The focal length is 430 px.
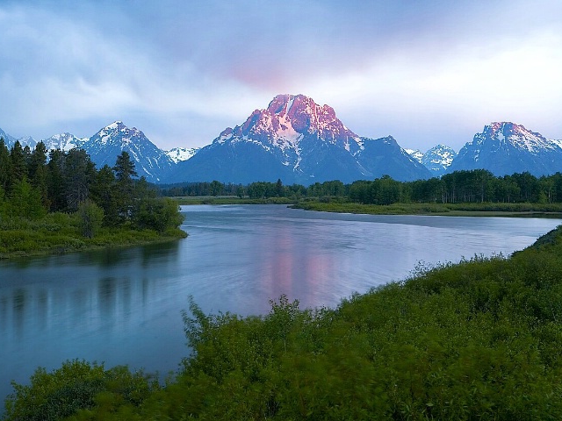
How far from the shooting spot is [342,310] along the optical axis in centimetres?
1879

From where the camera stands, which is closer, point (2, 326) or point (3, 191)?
point (2, 326)

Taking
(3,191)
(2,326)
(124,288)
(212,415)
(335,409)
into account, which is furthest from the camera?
(3,191)

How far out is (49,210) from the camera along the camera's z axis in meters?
72.1

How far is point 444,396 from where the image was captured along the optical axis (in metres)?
6.89

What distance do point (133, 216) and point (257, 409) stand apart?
203 ft

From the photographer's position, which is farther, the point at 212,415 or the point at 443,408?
the point at 212,415

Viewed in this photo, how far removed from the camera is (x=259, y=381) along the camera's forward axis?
9868mm

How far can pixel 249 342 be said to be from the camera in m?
13.4

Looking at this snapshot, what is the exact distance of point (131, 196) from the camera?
219 ft

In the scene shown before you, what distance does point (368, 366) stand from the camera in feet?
25.8

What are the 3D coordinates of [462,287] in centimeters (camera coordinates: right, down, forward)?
(813, 345, 1926)

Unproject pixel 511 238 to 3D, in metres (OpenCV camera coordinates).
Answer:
(32.91, 3.96, 61.42)

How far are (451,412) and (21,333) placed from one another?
2249 centimetres

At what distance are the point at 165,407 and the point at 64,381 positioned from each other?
541 cm

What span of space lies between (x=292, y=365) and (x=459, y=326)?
5.95m

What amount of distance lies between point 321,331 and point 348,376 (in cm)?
635

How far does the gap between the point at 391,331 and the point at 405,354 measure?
406 centimetres

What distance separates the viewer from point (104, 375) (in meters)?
13.6

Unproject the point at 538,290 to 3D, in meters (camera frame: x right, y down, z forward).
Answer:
(9.52, 2.97, 15.91)

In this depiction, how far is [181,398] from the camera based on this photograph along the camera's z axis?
376 inches

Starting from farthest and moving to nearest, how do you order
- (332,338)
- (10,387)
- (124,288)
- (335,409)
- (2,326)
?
(124,288), (2,326), (10,387), (332,338), (335,409)

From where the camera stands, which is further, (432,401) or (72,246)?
(72,246)
